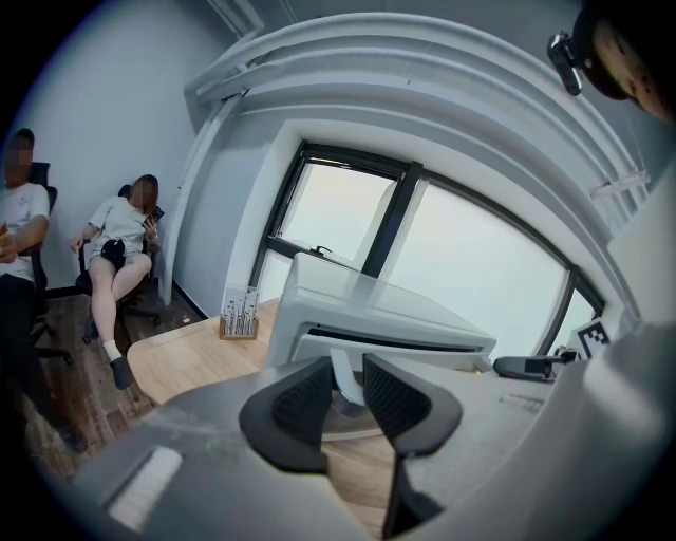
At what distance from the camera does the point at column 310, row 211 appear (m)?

That's 1.186 m.

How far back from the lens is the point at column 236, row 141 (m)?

That's 0.980 m.

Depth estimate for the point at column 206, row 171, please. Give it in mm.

Its depth is about 1064 mm.

